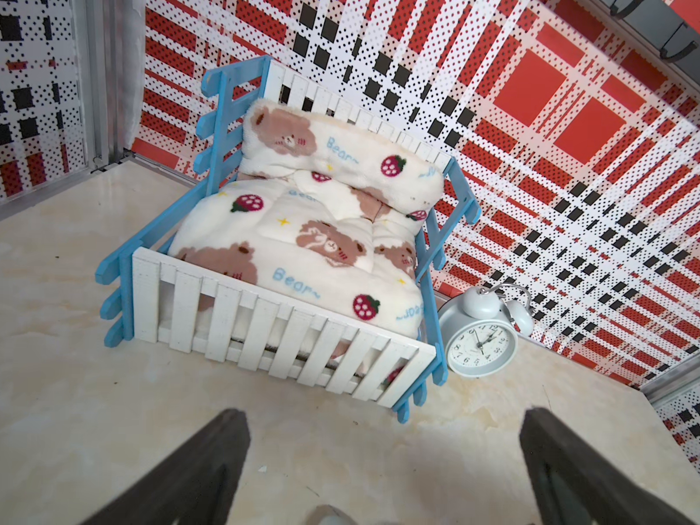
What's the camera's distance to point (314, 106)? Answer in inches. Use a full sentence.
From the viewpoint of this photo, point (314, 106) is 15.9 inches away.

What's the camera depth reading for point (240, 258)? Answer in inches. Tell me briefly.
Point (240, 258) has a depth from the camera of 12.3 inches.

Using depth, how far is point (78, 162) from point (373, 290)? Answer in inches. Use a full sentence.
In the real scene, point (78, 162) and point (373, 290) are separated by 18.5 inches, point to point.

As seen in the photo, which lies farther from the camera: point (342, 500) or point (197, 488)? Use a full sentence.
Of point (342, 500) and point (197, 488), the camera is farther from point (342, 500).

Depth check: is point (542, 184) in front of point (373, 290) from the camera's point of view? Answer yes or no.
No

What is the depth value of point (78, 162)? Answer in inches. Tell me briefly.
The photo places point (78, 162) at a depth of 18.5 inches.

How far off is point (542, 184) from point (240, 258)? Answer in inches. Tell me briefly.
The estimated distance from point (542, 184) to point (240, 258) is 18.5 inches.

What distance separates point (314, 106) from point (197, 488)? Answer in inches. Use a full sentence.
The actual distance between point (314, 106) and point (197, 488) is close to 16.2 inches.

